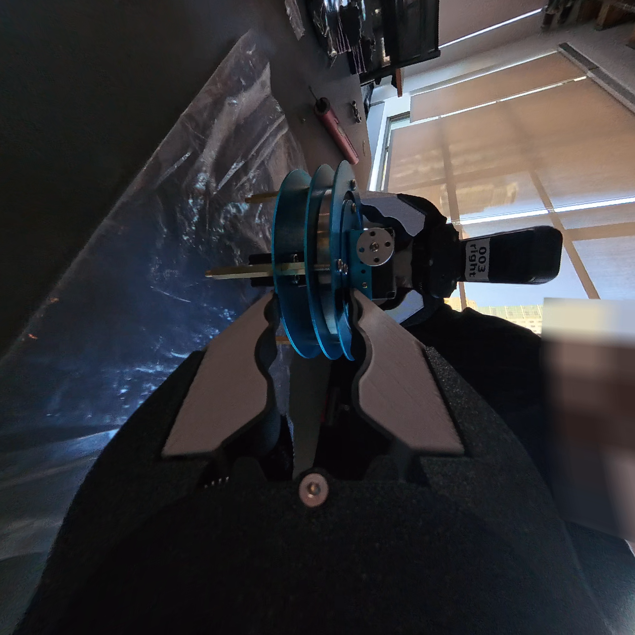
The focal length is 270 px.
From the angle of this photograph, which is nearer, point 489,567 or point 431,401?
point 489,567

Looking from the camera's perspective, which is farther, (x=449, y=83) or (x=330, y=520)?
(x=449, y=83)

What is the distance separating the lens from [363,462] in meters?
0.347

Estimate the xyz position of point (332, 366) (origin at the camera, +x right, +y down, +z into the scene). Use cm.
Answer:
(2.1, 6.9, 37.5)

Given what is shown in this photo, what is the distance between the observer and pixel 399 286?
9.92 inches

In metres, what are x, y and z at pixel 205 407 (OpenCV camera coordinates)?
(-0.030, 0.024, 0.072)

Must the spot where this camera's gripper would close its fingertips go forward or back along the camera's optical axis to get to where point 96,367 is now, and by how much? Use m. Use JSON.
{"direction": "back", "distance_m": 0.049}

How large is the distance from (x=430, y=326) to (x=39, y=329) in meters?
0.459

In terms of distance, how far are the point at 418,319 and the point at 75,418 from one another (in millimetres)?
247

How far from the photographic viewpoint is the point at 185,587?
40 mm

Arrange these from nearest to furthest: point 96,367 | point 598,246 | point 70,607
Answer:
1. point 70,607
2. point 96,367
3. point 598,246

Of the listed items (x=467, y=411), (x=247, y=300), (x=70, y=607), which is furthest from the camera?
(x=247, y=300)

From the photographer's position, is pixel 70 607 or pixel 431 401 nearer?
pixel 70 607

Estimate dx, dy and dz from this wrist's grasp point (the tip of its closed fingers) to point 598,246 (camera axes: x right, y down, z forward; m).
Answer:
(1.976, -0.486, 1.719)

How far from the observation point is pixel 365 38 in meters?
0.458

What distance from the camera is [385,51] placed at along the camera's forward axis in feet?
5.743

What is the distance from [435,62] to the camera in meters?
4.669

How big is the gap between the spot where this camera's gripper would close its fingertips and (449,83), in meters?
5.957

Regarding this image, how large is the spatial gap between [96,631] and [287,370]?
8.34 inches

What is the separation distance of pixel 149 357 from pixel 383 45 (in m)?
2.466

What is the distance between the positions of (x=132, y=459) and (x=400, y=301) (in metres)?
0.220

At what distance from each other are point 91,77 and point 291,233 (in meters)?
0.096

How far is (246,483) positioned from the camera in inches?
2.11

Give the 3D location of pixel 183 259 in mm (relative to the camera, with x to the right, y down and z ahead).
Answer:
(-72, -31, 142)

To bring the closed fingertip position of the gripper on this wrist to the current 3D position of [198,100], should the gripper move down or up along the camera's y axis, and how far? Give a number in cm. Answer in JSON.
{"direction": "up", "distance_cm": 11.1}

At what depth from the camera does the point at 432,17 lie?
1.533 meters

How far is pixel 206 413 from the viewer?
0.231 feet
